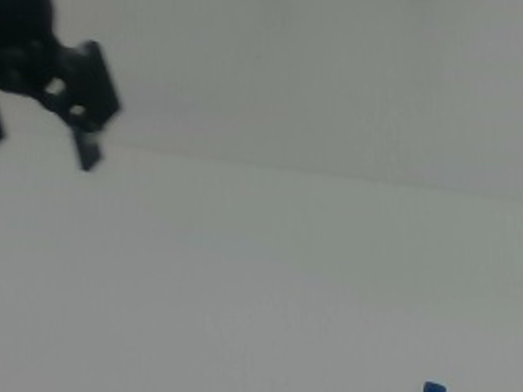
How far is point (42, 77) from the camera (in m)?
0.890
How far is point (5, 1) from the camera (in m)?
0.840
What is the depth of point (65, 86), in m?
0.914
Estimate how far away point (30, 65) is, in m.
0.887
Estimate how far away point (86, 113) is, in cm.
88.9
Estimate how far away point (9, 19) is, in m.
0.848
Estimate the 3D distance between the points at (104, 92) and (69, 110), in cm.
2.9
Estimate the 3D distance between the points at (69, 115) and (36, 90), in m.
0.029
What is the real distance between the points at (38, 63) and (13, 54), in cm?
2.1
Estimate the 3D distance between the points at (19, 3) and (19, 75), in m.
0.060
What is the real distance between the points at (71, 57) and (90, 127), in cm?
6.2
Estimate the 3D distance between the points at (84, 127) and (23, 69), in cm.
5.9
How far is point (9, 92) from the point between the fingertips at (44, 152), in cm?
6.3
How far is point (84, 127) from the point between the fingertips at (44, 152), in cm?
7.1
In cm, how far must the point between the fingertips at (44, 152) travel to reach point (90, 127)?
7.2
